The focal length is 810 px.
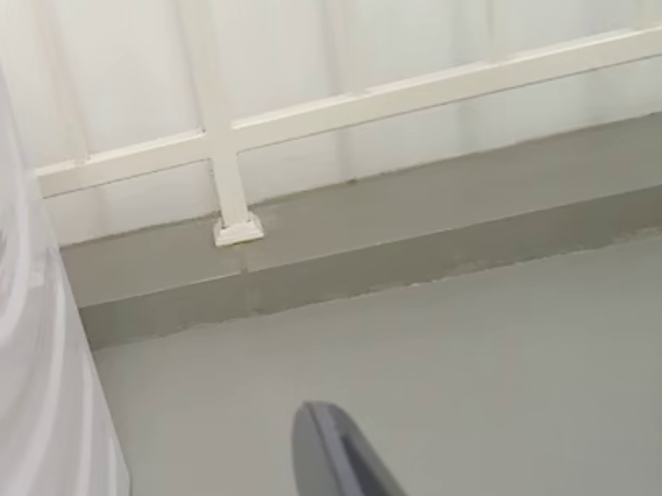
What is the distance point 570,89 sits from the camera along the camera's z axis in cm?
143.5

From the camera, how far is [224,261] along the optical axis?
1218mm

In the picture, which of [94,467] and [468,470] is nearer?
[94,467]

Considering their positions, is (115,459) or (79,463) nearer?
(79,463)

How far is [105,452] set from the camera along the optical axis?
30.21 inches

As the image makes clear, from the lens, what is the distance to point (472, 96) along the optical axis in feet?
4.211

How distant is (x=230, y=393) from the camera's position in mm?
1019

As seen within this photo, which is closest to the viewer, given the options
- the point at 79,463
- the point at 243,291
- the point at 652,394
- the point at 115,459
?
the point at 79,463

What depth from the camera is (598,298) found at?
111.2cm

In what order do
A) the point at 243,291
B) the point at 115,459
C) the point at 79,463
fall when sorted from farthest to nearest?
the point at 243,291, the point at 115,459, the point at 79,463

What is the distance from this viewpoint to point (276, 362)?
107.3 centimetres

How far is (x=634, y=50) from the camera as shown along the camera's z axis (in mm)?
1296

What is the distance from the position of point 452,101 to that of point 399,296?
0.298 meters

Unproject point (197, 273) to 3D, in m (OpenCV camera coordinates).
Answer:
(-0.195, 0.035, 1.196)

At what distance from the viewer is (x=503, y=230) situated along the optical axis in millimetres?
1213

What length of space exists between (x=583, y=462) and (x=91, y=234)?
84.2 centimetres

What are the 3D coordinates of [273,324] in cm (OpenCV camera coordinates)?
(-8.2, 10.8, 116.9)

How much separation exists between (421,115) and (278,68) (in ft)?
0.886

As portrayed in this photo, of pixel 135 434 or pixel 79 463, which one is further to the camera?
pixel 135 434

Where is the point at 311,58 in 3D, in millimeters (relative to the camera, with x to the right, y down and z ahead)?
(-36, -275, 1261)

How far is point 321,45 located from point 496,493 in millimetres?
715

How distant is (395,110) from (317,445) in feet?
3.908

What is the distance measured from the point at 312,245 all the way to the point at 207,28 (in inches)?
13.38
